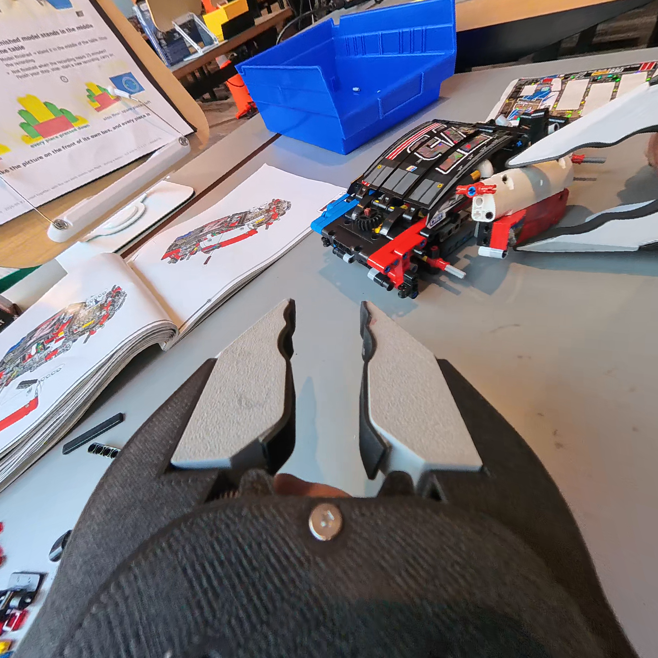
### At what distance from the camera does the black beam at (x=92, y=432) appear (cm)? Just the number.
21.6

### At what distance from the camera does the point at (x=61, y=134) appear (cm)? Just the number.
31.9

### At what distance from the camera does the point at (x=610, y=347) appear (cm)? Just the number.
16.0

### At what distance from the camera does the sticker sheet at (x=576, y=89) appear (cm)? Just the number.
33.5

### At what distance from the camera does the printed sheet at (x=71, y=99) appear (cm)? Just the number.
32.6

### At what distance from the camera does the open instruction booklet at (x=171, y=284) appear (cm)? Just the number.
29.8

